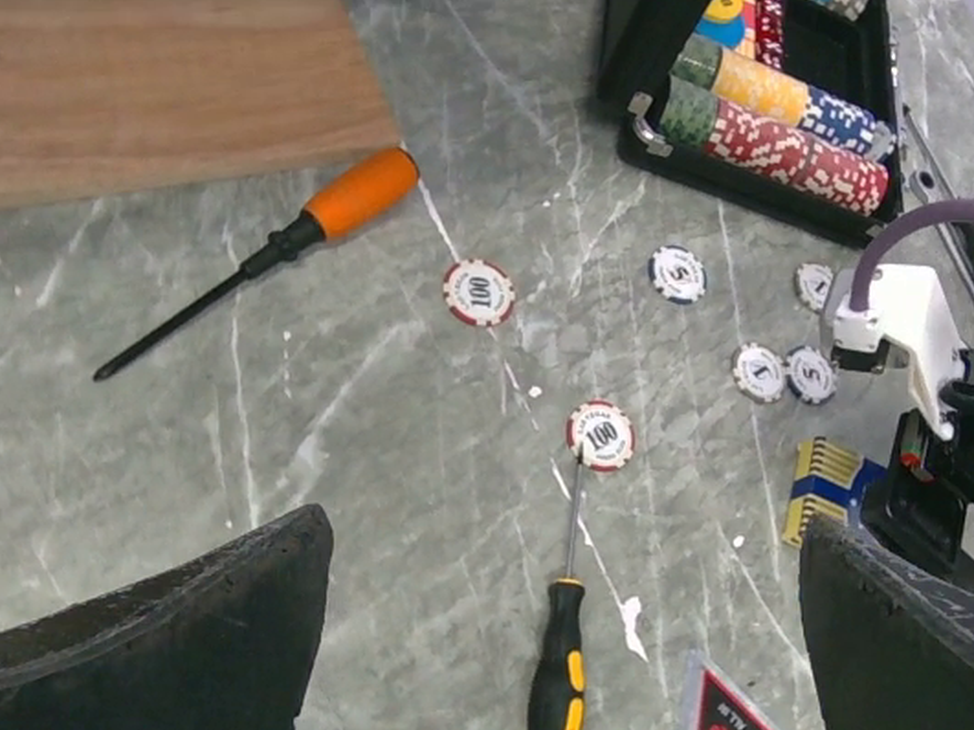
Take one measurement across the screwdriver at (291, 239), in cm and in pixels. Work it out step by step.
True size ≈ 18.1 cm
Opposite edges: (97, 369), (412, 159)
Size in the image = √((412 - 97)² + (369 - 159)²) = 379 px
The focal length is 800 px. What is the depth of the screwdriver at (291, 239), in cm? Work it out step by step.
Distance from the camera = focal length × true size / size in the image = 800 × 18.1 / 379 = 38.2 cm
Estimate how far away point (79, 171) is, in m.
0.36
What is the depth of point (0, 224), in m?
0.35
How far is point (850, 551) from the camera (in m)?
0.12
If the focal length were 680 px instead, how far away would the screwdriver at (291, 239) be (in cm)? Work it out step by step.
Distance from the camera = focal length × true size / size in the image = 680 × 18.1 / 379 = 32.5 cm
